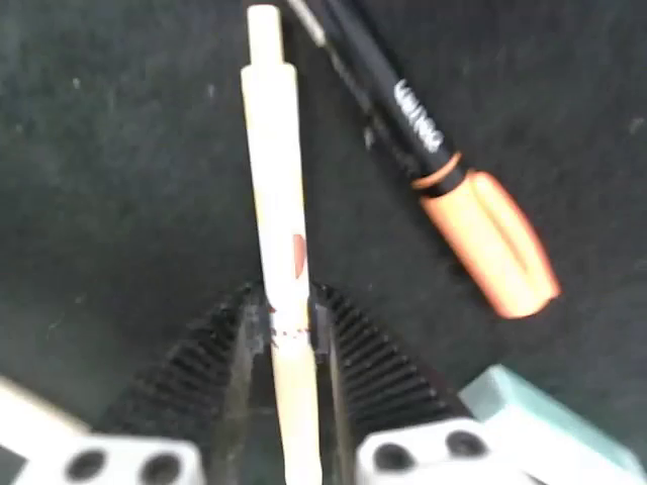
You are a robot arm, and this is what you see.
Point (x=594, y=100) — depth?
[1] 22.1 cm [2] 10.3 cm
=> [2] 10.3 cm
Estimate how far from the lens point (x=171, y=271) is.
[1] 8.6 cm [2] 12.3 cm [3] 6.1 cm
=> [2] 12.3 cm
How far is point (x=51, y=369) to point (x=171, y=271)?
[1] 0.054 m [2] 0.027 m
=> [1] 0.054 m
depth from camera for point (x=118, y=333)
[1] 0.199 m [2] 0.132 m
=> [2] 0.132 m
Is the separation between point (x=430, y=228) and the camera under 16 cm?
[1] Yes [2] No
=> [1] Yes
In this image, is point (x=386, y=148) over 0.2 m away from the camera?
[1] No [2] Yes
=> [1] No
